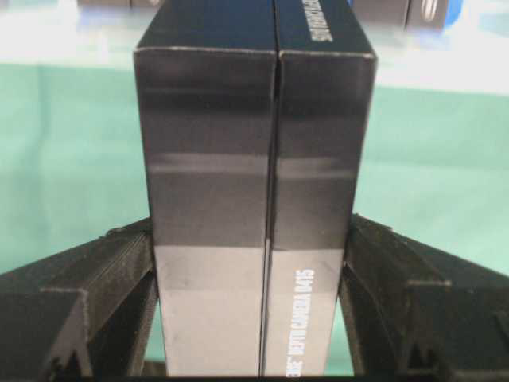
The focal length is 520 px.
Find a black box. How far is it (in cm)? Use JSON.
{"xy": [205, 60], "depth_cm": 10.4}
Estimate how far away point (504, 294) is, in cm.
8.7
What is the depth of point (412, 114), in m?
0.388
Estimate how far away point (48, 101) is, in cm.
38.9
